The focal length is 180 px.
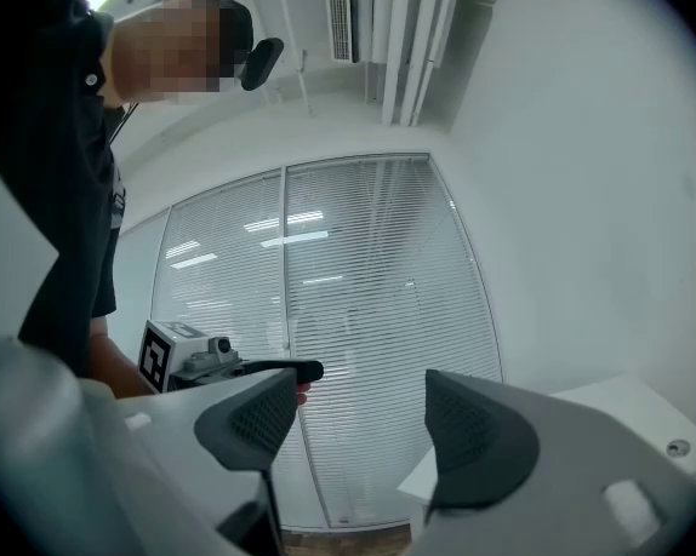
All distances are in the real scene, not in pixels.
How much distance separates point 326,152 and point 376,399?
62.30 inches

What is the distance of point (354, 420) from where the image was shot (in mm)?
749

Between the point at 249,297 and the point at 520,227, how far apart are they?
1.496 m

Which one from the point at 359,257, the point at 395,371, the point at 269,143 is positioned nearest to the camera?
the point at 395,371

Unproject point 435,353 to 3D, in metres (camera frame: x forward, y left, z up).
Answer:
(0.835, -0.445, -0.384)

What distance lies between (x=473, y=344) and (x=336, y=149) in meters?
1.561

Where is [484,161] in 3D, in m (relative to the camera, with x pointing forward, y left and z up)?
(0.889, -0.870, 0.756)

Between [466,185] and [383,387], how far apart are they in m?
1.391

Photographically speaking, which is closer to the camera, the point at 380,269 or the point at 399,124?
the point at 380,269

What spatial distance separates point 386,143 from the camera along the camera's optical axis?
1.202 meters

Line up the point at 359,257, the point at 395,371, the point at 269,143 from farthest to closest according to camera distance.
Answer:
the point at 269,143
the point at 359,257
the point at 395,371

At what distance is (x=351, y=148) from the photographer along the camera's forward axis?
1.189m

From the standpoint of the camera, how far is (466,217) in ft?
3.355

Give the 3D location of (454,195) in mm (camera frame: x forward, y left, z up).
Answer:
(1061, -708, 558)

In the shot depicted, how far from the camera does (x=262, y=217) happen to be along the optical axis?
1.064m

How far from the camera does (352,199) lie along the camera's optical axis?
1.090 metres

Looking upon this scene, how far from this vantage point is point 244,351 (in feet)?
2.756

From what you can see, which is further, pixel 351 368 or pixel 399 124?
pixel 399 124

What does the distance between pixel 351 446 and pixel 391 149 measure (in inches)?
73.46

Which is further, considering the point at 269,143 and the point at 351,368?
the point at 269,143

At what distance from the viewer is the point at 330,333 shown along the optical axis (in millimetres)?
874

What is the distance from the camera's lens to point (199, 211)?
1106 millimetres

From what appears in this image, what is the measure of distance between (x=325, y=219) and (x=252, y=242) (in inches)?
17.85
